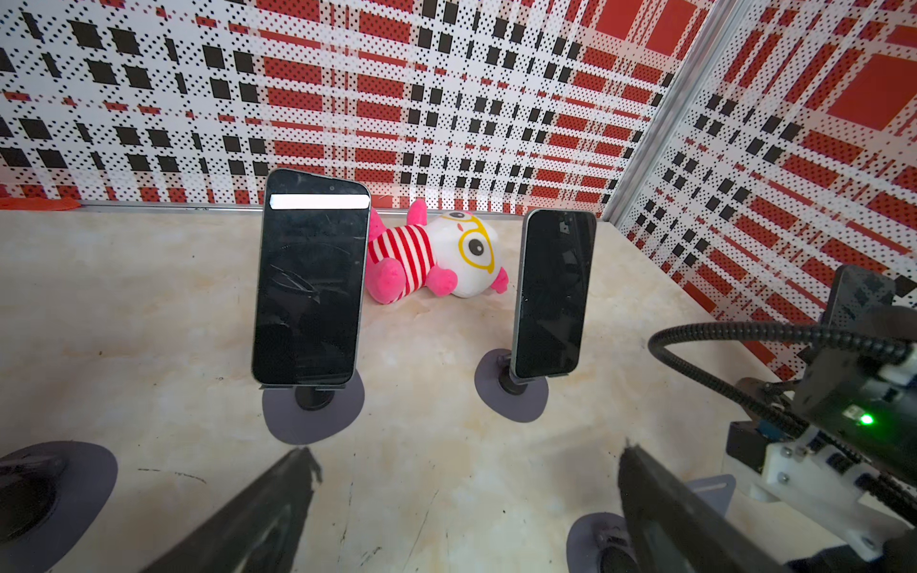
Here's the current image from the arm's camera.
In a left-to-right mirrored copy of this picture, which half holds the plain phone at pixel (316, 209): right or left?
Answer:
right
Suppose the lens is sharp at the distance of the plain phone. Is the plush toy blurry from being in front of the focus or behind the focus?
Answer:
behind the focus
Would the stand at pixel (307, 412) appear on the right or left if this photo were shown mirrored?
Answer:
right
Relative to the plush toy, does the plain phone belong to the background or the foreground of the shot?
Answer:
the foreground
